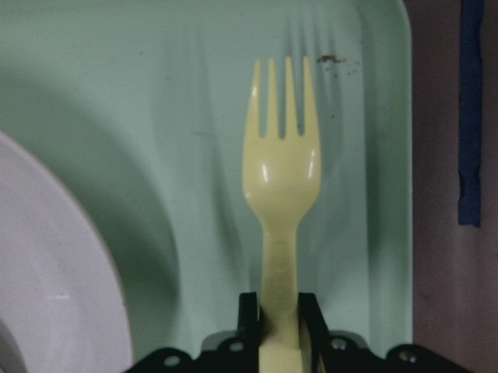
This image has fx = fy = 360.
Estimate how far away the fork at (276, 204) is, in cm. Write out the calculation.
Physical size ≈ 2.5 cm
Endpoints: (248, 204), (313, 204)
Size in pixels = 313 − 248 = 65 px
Distance from the camera = focal length × physical size / size in pixels = 360 × 2.5 / 65 = 13.8 cm
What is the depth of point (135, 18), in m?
0.141
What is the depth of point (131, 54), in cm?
14.3
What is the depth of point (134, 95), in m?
0.146
